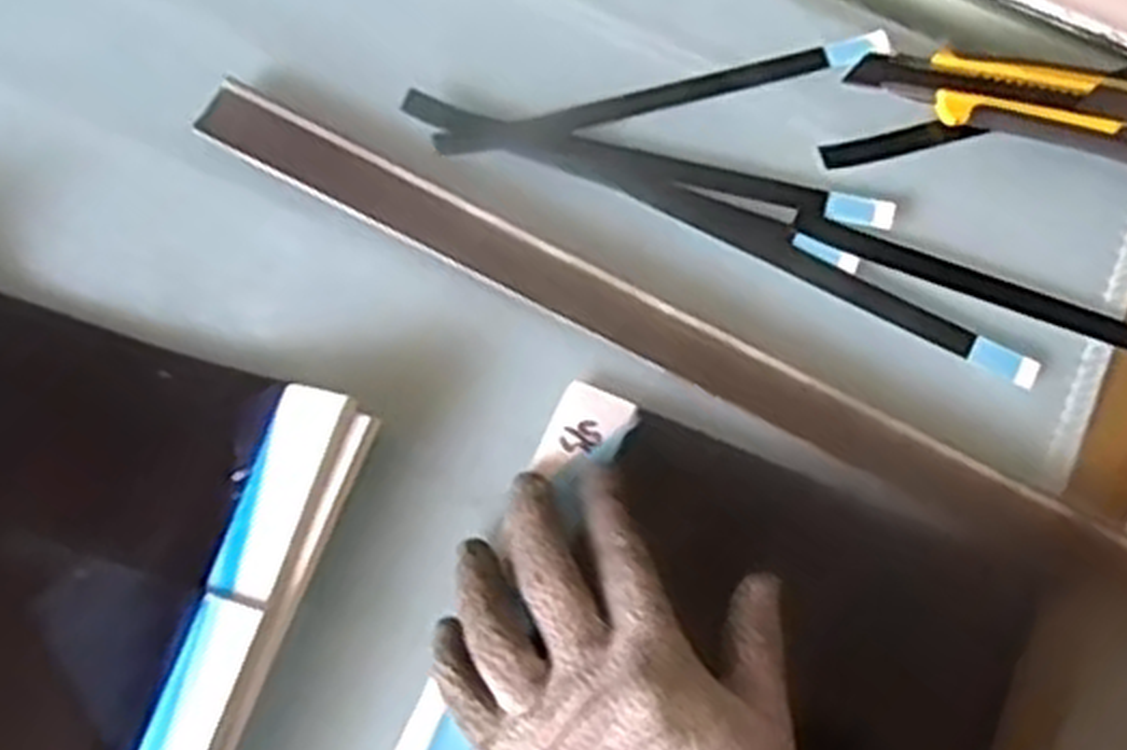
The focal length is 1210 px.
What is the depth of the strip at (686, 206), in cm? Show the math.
Opposite edges: (402, 101), (1035, 362)
Actual size ~ 29.2 cm
Size in pixels = sqrt((1035 - 402)**2 + (362 - 101)**2) = 685 px
Depth = focal length * actual size / size in pixels = 1210 * 29.2 / 685 = 51.6 cm
